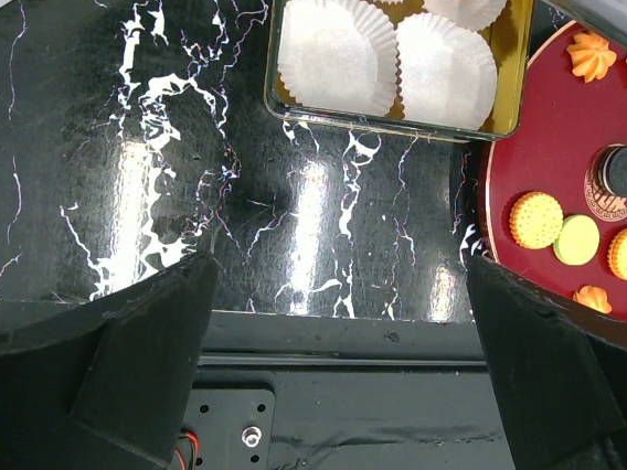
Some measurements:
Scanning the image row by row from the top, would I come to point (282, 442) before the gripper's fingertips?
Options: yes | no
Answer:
no
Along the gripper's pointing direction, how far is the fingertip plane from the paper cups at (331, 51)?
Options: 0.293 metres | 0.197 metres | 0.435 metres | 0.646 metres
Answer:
0.197 metres
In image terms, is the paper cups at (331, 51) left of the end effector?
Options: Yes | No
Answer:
Yes
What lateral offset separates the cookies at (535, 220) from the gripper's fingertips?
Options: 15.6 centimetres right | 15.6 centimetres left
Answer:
15.6 centimetres right
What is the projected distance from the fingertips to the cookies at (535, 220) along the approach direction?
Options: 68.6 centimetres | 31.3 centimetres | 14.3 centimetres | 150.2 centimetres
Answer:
14.3 centimetres
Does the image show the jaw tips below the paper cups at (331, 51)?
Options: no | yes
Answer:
yes
